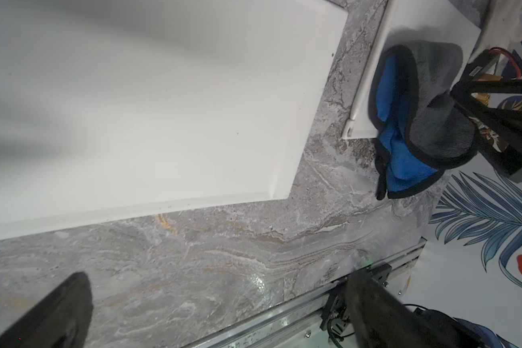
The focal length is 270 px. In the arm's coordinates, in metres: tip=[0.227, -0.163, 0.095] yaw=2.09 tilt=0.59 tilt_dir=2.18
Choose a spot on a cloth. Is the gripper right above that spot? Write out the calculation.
Cloth: at (394, 150)
Going straight down, the gripper lands at: (141, 178)
Error right in the picture ≈ 0.279 m
Error up in the picture ≈ -0.051 m (measured in the arm's xy plane; from this camera angle, the point appears above the landing spot)
Picture right, in the arm's axes = (cos(yaw), sin(yaw)) = (cos(2.09), sin(2.09)) = (-0.496, 0.868)
Picture up, in the arm's axes = (-sin(yaw), cos(yaw)) = (-0.868, -0.496)
Move = error right × picture right + error up × picture up = 0.279 × (-0.496, 0.868) + (-0.051) × (-0.868, -0.496) = (-0.094, 0.267) m
New position = tip + move = (0.227, -0.163) + (-0.094, 0.267) = (0.133, 0.104) m
Length of the move = √((-0.094)² + 0.267²) = 0.283 m
Lined up (within 0.02 m)? 0.283 ≥ 0.02, so no
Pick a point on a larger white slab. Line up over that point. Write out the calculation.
Larger white slab: at (90, 76)
Going straight down, the gripper lands at: (141, 178)
Error right in the picture ≈ -0.017 m
Error up in the picture ≈ 0.059 m
Picture right, in the arm's axes = (cos(yaw), sin(yaw)) = (cos(2.09), sin(2.09)) = (-0.496, 0.868)
Picture up, in the arm's axes = (-sin(yaw), cos(yaw)) = (-0.868, -0.496)
Move = error right × picture right + error up × picture up = -0.017 × (-0.496, 0.868) + 0.059 × (-0.868, -0.496) = (-0.043, -0.044) m
New position = tip + move = (0.227, -0.163) + (-0.043, -0.044) = (0.184, -0.207) m
Length of the move = √((-0.043)² + (-0.044)²) = 0.062 m
Lined up to begin with (within 0.02 m)? 0.062 ≥ 0.02, so no
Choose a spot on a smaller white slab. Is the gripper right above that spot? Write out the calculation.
Smaller white slab: at (424, 0)
Going straight down, the gripper lands at: (141, 178)
Error right in the picture ≈ 0.292 m
Error up in the picture ≈ 0.094 m
Picture right, in the arm's axes = (cos(yaw), sin(yaw)) = (cos(2.09), sin(2.09)) = (-0.496, 0.868)
Picture up, in the arm's axes = (-sin(yaw), cos(yaw)) = (-0.868, -0.496)
Move = error right × picture right + error up × picture up = 0.292 × (-0.496, 0.868) + 0.094 × (-0.868, -0.496) = (-0.226, 0.207) m
New position = tip + move = (0.227, -0.163) + (-0.226, 0.207) = (0.001, 0.044) m
Length of the move = √((-0.226)² + 0.207²) = 0.306 m
Lined up (within 0.02 m)? 0.306 ≥ 0.02, so no
